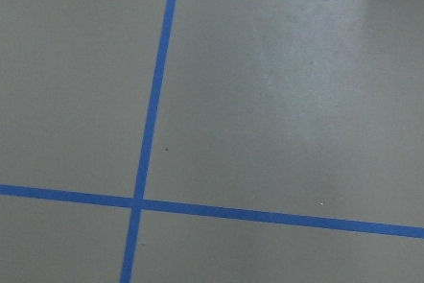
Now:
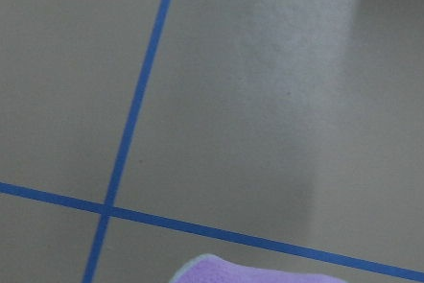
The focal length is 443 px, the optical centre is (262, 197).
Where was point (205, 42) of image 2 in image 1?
[219, 23]
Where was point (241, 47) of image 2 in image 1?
[256, 23]
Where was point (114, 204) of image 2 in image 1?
[144, 197]
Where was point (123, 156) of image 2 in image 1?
[147, 147]
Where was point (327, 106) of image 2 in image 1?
[354, 70]
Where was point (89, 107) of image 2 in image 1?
[108, 102]
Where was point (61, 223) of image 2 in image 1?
[90, 222]
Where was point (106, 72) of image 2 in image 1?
[122, 65]
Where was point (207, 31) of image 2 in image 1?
[220, 12]
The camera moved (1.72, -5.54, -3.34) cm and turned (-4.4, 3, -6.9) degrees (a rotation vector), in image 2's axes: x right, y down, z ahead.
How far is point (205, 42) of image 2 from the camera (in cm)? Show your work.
Match in image 1: (219, 23)
Lens distortion: small
Without the rotation = (219, 23) rotated by (4.4, -3, 6.9) degrees = (218, -24)
Shift in y = -24 - 42 = -66 px
Pixels from centre = -24 - 197 = -221 px
Depth = (focal length * move down - pixels from centre * move ahead) / shift = (443 * (-5.54) - (-221) * (-3.34)) / (-66) = (-2454.22 - 738.14) / (-66) = -3192.36 / (-66) = 48.4 cm
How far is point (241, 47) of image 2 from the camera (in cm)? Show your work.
Match in image 1: (256, 23)
Lens distortion: small
Without the rotation = (256, 23) rotated by (4.4, -3, 6.9) degrees = (256, -19)
Shift in y = -19 - 47 = -66 px
Pixels from centre = -19 - 197 = -216 px
Depth = (focal length * move down - pixels from centre * move ahead) / shift = (443 * (-5.54) - (-216) * (-3.34)) / (-66) = (-2454.22 - 721.44) / (-66) = -3175.66 / (-66) = 48.1 cm
